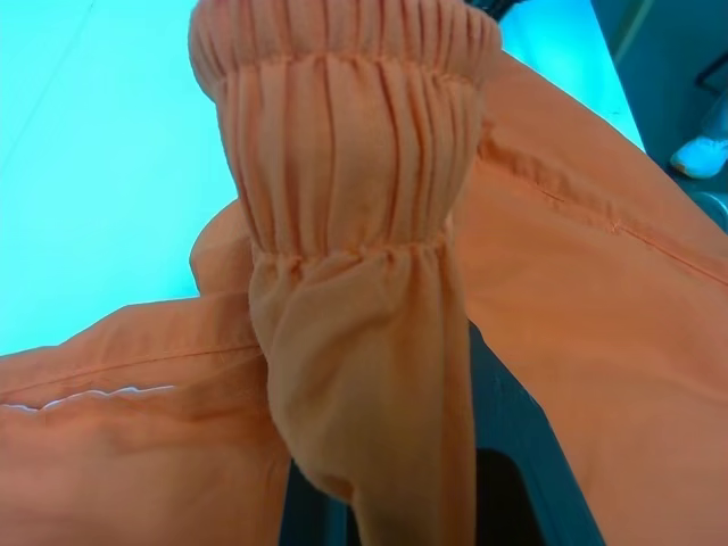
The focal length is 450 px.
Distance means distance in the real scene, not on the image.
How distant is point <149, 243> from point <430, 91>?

218 mm

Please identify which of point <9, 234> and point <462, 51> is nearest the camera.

point <462, 51>

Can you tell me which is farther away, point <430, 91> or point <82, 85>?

point <82, 85>

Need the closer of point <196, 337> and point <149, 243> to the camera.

point <196, 337>

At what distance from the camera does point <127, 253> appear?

238 mm

